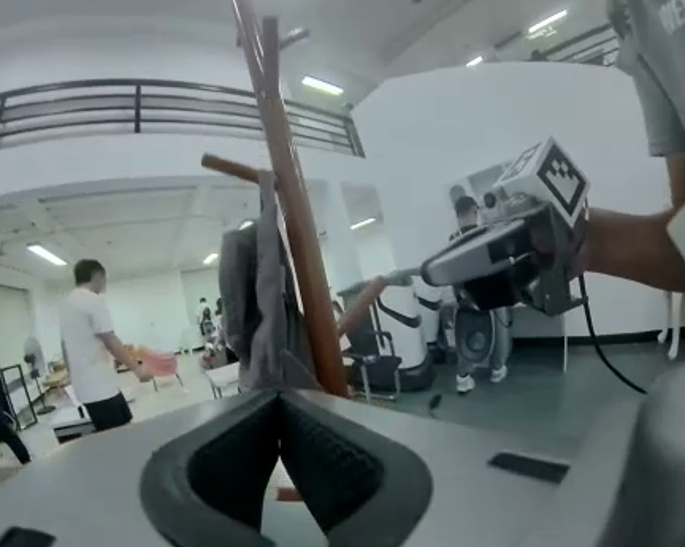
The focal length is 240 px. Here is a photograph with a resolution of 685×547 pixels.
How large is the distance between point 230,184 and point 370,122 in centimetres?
228.8

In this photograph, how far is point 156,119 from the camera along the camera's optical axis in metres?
1.64

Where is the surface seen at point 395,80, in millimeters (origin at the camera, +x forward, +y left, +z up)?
(2830, -861, 2606)

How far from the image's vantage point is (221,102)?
2.11 metres

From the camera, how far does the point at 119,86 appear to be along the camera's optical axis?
4.429ft

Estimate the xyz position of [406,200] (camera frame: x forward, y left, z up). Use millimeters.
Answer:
(3079, -844, 926)

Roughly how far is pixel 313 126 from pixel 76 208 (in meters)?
3.18

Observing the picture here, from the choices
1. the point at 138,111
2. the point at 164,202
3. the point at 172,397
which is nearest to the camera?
the point at 138,111

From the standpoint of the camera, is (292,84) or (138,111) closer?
(138,111)

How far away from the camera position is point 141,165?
1428mm

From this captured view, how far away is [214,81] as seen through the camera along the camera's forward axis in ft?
7.08

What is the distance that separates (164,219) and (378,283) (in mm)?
3341

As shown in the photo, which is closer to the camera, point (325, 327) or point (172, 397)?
point (325, 327)

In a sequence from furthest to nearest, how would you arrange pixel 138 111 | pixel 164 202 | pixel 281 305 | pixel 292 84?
1. pixel 292 84
2. pixel 164 202
3. pixel 138 111
4. pixel 281 305

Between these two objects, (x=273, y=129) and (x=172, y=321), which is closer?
(x=273, y=129)

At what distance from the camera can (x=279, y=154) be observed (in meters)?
0.24

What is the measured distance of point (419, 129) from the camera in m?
2.76

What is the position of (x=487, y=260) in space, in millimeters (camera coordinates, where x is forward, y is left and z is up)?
(211, -131, 11)

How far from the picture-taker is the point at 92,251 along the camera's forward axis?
2482 mm

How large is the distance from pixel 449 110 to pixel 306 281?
125.97 inches

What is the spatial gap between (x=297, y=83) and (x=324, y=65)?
0.61 m

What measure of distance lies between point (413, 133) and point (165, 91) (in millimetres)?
2932

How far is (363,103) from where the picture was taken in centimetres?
322.7
